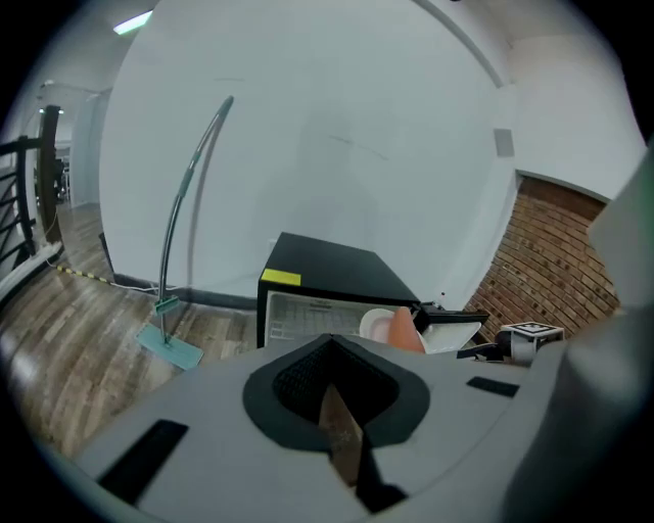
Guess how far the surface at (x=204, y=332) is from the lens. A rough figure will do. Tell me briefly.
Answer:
About 21 inches from the camera.
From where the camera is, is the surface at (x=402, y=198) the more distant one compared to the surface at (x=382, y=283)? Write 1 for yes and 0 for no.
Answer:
1
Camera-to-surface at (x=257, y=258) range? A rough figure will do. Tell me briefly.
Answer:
Estimated at 25 inches.
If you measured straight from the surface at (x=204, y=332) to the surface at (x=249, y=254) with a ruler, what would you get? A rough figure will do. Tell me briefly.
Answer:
Roughly 16 inches.
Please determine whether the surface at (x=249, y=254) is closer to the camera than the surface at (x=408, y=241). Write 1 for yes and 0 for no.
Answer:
1
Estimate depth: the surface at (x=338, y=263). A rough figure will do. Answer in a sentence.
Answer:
I'd estimate 18 inches.
